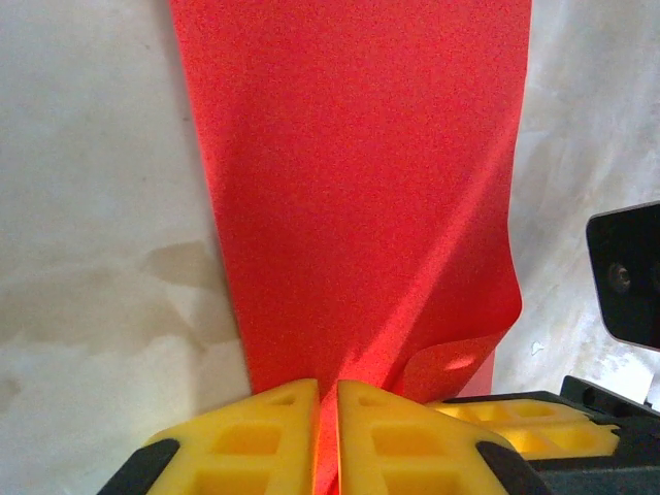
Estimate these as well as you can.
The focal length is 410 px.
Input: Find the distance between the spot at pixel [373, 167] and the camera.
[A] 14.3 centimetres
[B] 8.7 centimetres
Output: [B] 8.7 centimetres
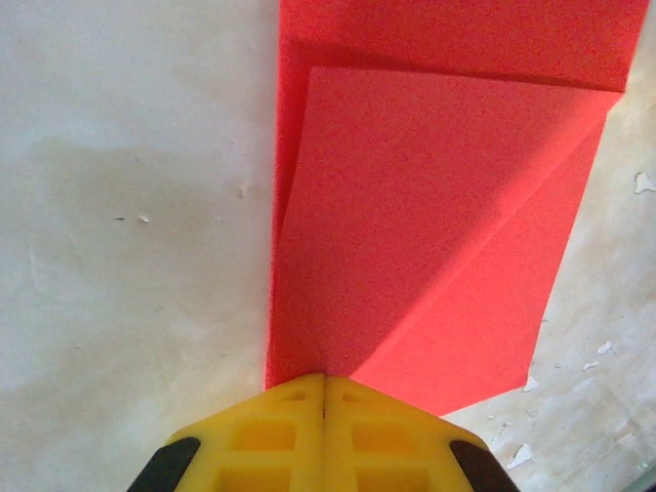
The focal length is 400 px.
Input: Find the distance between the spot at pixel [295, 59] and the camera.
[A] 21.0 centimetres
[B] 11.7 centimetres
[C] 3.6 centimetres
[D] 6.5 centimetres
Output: [D] 6.5 centimetres
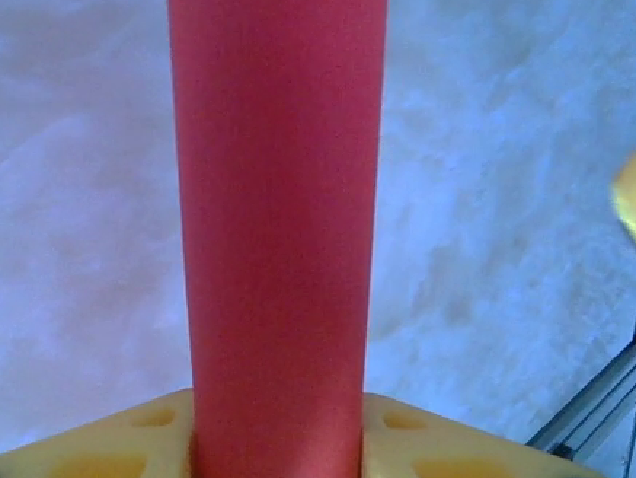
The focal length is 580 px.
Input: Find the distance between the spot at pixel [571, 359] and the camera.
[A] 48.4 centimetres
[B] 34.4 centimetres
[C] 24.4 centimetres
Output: [A] 48.4 centimetres
